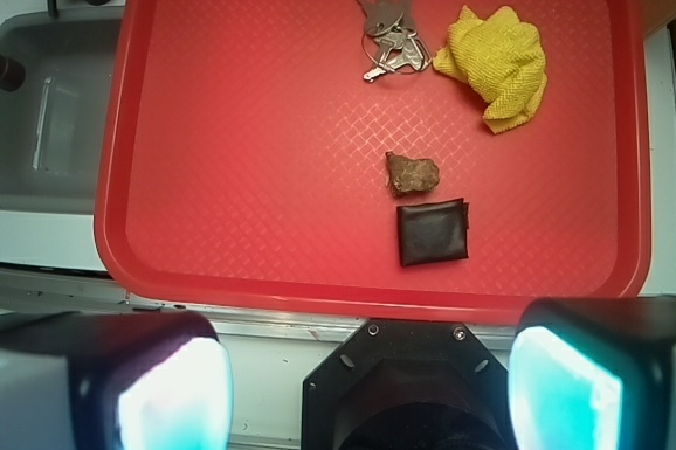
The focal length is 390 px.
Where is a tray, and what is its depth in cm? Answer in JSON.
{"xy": [234, 262], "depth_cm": 29.2}
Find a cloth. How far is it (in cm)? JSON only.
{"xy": [497, 64], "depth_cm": 27.6}
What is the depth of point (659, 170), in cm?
28.9
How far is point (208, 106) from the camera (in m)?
0.306
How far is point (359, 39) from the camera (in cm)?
30.8
